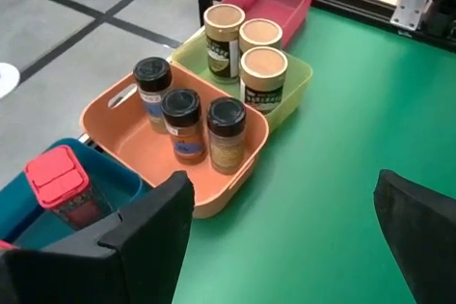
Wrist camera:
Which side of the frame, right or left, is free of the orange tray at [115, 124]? right
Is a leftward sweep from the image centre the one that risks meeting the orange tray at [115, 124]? yes
